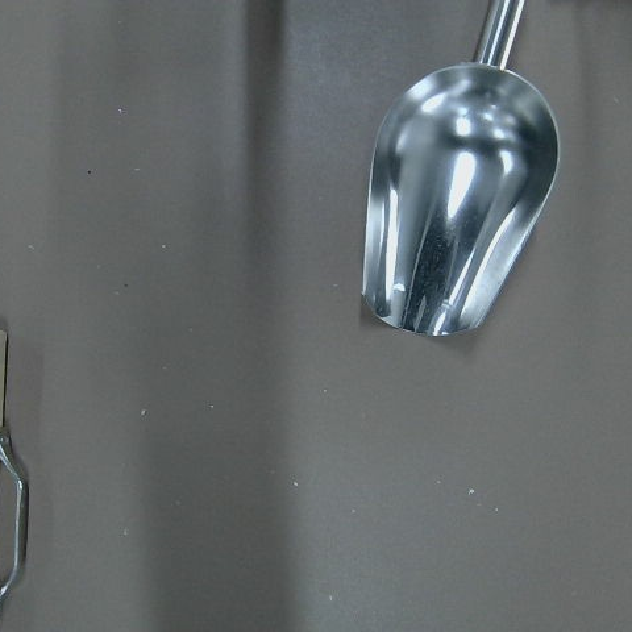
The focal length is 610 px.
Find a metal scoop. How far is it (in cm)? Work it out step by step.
Pixel: (465, 158)
Edges: (390, 324), (505, 70)
Span in pixels = √((505 - 390)² + (324 - 70)²) = 279 px
True span ≈ 14.9 cm
Depth = focal length · true span / span in pixels = 610 · 14.9 / 279 = 32.6 cm
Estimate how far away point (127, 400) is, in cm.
37.5
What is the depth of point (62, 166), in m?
0.386
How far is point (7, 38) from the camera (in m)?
0.394
